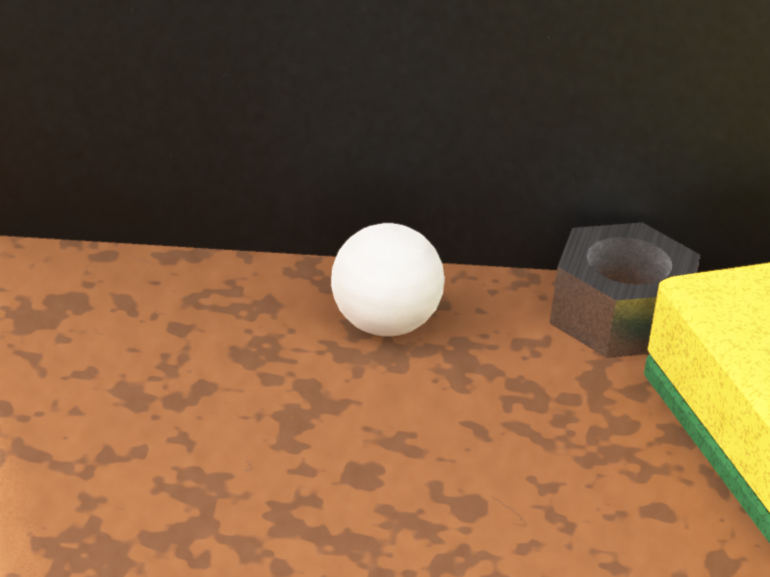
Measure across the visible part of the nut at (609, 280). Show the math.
Physical size ≈ 2.7 cm
Edges: (562, 254), (655, 307)
Size in pixels = √((655 − 562)² + (307 − 254)²) = 107 px
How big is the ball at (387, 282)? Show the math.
Physical size ≈ 2.7 cm
Edges: (387, 223), (387, 336)
Size in pixels = 336 − 223 = 113 px
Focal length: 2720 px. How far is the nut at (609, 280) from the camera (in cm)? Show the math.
Depth = focal length × physical size ÷ size in pixels = 2720 × 2.7 ÷ 107 = 68.6 cm
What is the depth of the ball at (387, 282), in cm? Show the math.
Depth = focal length × physical size ÷ size in pixels = 2720 × 2.7 ÷ 113 = 65.0 cm
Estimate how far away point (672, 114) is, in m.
0.662
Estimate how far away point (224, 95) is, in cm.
65.7
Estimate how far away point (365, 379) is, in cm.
64.1
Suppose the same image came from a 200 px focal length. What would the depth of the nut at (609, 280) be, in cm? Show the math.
Depth = focal length × physical size ÷ size in pixels = 200 × 2.7 ÷ 107 = 5.0 cm
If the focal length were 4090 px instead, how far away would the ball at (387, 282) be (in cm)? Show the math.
Depth = focal length × physical size ÷ size in pixels = 4090 × 2.7 ÷ 113 = 97.7 cm
